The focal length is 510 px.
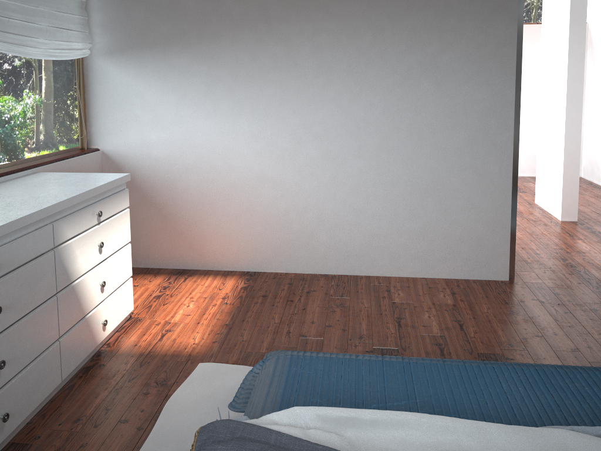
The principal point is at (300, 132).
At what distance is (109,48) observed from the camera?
12.4ft

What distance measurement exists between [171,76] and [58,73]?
0.76 meters

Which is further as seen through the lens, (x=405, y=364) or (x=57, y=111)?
(x=57, y=111)

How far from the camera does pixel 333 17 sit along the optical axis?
3576mm

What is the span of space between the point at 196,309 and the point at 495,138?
2.28 metres

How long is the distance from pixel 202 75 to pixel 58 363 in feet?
6.78

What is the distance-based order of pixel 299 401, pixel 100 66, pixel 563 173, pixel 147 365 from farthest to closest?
pixel 563 173 → pixel 100 66 → pixel 147 365 → pixel 299 401

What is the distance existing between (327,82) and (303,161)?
0.60 m

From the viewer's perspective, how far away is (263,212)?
3776 millimetres

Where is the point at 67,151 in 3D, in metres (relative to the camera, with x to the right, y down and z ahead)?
(-1.66, 0.13, 3.63)

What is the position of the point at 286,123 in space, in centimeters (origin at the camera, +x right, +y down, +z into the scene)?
(-10, -6, 369)

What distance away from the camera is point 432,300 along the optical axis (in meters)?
3.31

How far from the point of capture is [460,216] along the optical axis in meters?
3.61

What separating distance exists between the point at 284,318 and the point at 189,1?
2.26 m

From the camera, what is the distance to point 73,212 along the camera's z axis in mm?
2463

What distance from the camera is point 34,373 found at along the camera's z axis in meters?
2.14

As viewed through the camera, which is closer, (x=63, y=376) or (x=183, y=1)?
(x=63, y=376)

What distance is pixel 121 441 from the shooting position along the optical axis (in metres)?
2.03

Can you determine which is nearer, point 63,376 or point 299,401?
point 299,401

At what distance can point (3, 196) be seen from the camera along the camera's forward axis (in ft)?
7.99

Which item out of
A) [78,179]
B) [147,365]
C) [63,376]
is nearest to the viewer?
[63,376]

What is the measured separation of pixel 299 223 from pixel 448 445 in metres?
2.31

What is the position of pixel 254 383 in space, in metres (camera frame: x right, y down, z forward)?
(-0.19, 1.03, 2.11)
